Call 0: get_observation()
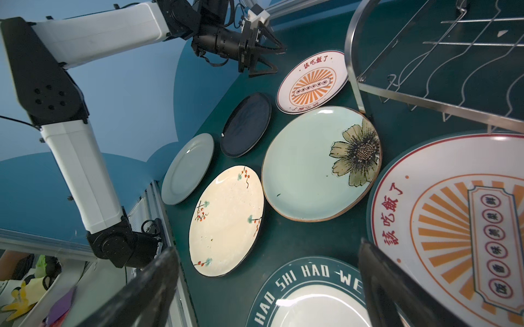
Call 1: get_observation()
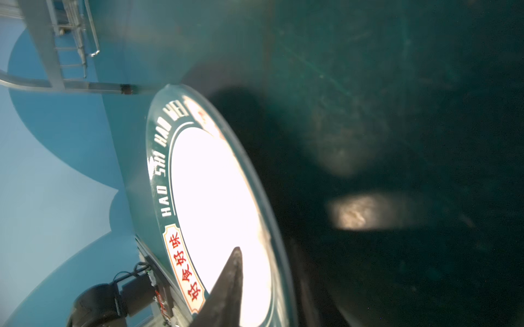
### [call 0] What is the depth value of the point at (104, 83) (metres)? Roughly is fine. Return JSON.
{"estimate_m": 0.55}

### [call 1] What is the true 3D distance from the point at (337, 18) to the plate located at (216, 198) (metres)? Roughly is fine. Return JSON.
{"estimate_m": 0.12}

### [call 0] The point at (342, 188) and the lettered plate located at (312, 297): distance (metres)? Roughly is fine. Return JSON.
{"estimate_m": 0.13}

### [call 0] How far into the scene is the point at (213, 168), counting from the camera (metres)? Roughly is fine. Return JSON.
{"estimate_m": 0.51}

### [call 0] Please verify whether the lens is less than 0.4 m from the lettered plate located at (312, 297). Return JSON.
{"estimate": true}

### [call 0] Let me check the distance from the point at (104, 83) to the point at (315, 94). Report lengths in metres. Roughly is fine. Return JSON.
{"estimate_m": 0.61}

